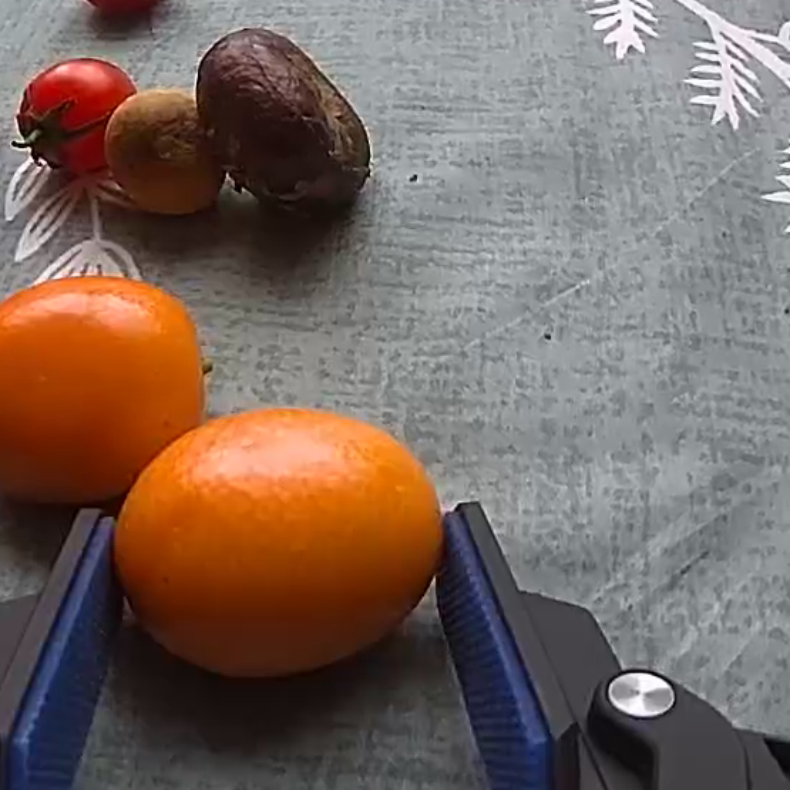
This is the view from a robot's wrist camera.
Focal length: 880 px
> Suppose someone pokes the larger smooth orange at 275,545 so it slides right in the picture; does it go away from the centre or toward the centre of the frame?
Toward the centre.
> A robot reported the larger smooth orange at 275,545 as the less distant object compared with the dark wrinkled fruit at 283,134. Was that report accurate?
Yes.
